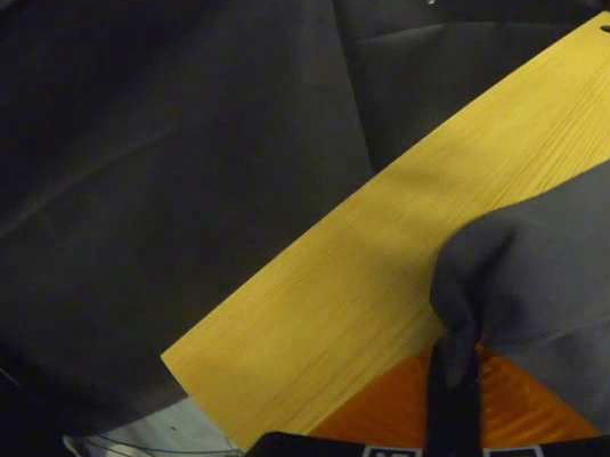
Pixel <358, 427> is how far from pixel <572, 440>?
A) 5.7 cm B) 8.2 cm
A
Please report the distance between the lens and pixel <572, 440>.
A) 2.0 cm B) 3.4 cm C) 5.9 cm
C
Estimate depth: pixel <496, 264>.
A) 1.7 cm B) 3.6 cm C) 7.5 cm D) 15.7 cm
D
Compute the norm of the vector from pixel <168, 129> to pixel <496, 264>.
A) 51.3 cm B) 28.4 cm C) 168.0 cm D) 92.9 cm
A
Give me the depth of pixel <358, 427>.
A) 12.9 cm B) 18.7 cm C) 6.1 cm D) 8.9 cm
D
